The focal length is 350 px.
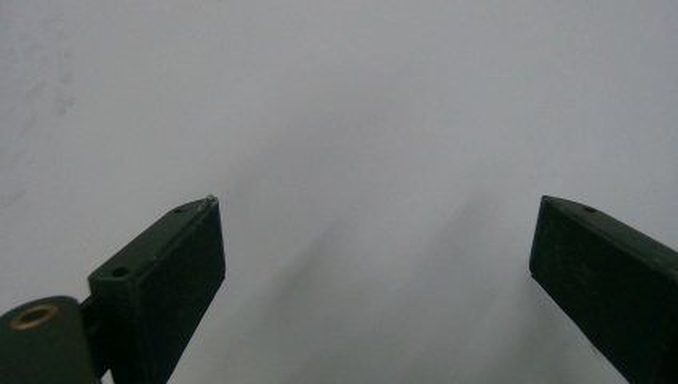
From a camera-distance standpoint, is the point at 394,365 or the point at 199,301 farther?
the point at 394,365

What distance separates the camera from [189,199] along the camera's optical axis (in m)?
0.152

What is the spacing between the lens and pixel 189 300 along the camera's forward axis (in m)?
0.076

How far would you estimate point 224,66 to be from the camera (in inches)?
7.19

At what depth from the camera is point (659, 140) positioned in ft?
0.397

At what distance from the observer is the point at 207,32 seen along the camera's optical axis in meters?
0.198

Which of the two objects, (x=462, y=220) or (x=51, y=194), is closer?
(x=462, y=220)

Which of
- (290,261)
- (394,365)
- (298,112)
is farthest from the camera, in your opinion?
(298,112)

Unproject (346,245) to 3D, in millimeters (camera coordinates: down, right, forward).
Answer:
(20, 2, 128)

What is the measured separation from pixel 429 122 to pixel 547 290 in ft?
0.247

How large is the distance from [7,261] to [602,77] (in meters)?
0.266

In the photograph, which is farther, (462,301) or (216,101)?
(216,101)

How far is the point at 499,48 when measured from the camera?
0.151m

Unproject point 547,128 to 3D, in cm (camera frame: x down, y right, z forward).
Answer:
(-2.4, 7.9, 13.1)

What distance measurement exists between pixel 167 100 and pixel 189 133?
3.0cm

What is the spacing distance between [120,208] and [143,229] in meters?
0.018

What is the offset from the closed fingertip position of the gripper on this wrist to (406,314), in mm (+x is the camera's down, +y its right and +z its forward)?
(33, 13, 0)

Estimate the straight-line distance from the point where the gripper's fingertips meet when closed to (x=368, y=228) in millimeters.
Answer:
17

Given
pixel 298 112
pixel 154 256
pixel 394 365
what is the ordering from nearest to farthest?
pixel 154 256
pixel 394 365
pixel 298 112

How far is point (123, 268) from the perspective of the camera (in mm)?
61

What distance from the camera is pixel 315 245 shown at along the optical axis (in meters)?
0.130

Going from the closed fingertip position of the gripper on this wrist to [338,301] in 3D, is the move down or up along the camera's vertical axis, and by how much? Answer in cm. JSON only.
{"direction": "down", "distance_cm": 3.0}

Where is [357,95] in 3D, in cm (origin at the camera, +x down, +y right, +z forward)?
(-4.4, 0.8, 15.6)

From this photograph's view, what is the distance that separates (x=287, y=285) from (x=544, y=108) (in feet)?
0.394

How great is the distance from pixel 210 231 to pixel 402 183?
0.075m

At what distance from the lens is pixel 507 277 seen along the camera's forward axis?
112mm

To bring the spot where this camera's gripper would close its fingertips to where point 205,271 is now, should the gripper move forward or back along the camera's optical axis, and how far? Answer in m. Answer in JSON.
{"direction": "back", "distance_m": 0.030}
